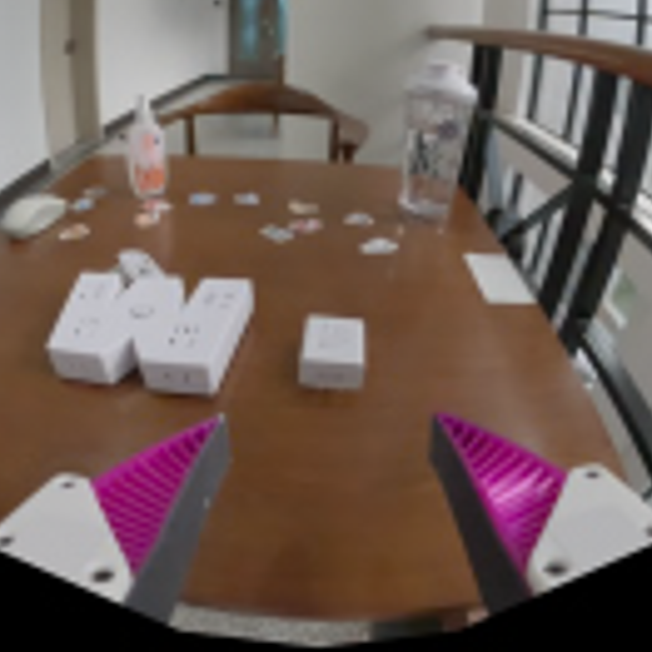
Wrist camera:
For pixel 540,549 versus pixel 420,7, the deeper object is pixel 420,7.
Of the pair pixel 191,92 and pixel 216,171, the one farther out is pixel 191,92.
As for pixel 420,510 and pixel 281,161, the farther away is pixel 281,161.
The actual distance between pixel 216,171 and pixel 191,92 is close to 590.5 centimetres.
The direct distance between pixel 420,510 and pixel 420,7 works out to 162.5 centimetres.
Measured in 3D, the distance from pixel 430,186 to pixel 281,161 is 31.4 centimetres.
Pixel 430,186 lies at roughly 51.2 centimetres from the camera.
